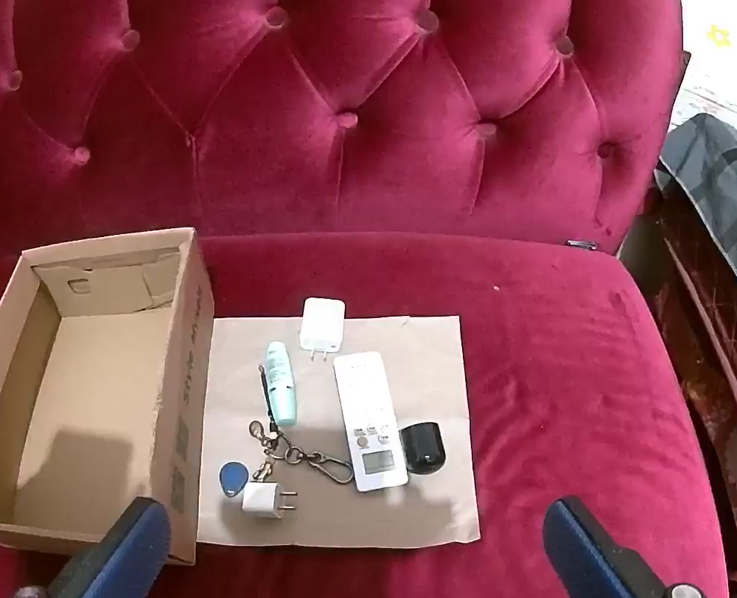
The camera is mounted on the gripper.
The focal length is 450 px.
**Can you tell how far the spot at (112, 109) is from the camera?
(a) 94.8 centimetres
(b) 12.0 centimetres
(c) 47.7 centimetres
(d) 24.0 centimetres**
(c)

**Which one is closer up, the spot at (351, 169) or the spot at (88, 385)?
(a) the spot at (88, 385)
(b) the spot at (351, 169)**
(a)

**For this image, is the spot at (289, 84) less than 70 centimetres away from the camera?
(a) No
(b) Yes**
(b)

